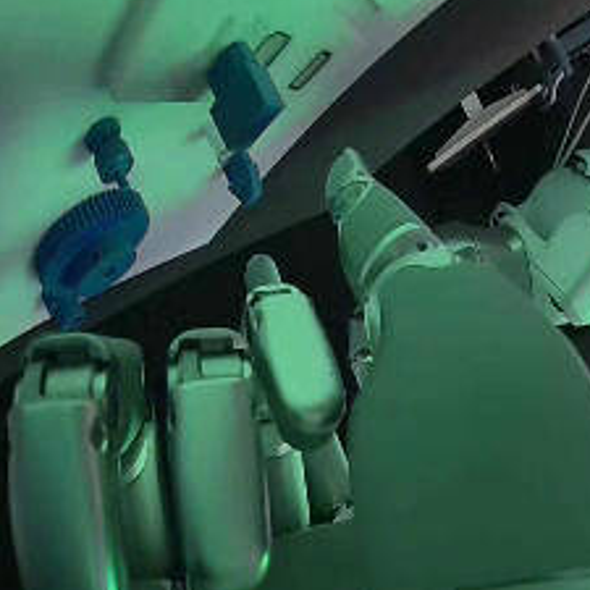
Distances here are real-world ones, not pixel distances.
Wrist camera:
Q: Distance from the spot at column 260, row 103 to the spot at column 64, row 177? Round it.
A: About 8cm, straight-line.
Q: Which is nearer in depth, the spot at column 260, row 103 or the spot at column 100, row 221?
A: That's the spot at column 260, row 103.
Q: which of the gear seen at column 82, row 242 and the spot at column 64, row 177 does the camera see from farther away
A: The gear seen at column 82, row 242, by depth.
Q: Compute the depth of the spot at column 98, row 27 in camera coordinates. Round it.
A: Close to 8cm.
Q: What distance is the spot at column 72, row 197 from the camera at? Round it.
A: Maybe 14cm.
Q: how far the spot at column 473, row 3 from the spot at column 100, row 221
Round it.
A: Best guess: 26cm.
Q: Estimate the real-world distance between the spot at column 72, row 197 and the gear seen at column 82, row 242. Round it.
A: That's roughly 2cm.
